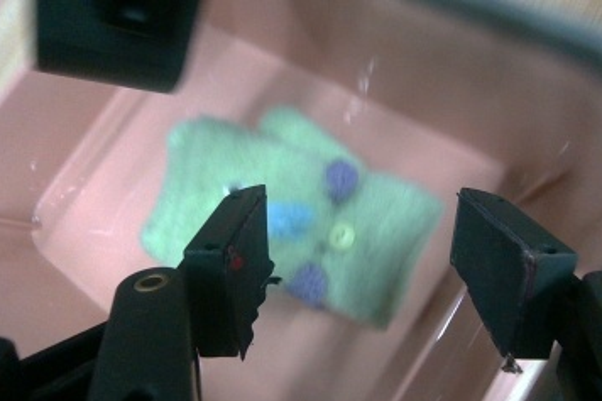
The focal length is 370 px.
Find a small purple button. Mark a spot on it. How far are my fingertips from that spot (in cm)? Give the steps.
Where the fingertips would meet: at (359, 227), depth: about 11.4 cm
Small purple button: at (342, 173), depth: about 14.9 cm
Ahead = object depth - fingertip depth = 14.9 - 11.4 = 3.5 cm
Right of the fingertips: about -0.4 cm
Down from the fingertips: about -2.0 cm
Distance = sqrt(ahead^2 + right^2 + down^2) = sqrt(3.5^2 + (-0.4)^2 + (-2.0)^2) = 4.1 cm
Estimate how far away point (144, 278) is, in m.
0.07
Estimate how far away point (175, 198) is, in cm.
15.0
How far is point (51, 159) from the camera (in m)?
0.22
